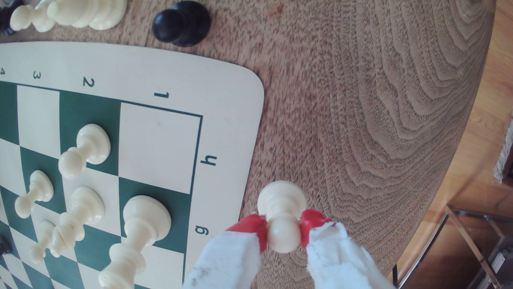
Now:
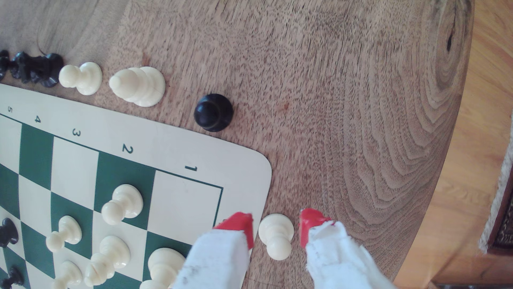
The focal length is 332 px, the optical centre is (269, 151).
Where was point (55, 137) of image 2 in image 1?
[18, 85]
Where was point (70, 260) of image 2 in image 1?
[48, 220]
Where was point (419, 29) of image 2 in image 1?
out of view
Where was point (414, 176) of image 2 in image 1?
[445, 101]
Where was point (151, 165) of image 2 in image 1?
[115, 97]
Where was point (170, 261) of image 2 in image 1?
[145, 213]
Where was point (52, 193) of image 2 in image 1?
[21, 148]
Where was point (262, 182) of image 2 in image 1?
[253, 106]
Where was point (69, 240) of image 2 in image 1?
[41, 197]
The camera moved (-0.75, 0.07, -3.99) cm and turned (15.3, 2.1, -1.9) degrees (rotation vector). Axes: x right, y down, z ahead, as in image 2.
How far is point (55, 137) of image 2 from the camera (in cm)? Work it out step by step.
Match in image 1: (18, 85)
Lens distortion: too large to triangulate
Estimated depth ≈ 15.9 cm
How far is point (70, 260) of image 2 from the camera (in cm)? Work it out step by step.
Match in image 1: (48, 220)
Lens distortion: too large to triangulate
Estimated depth ≈ 17.1 cm
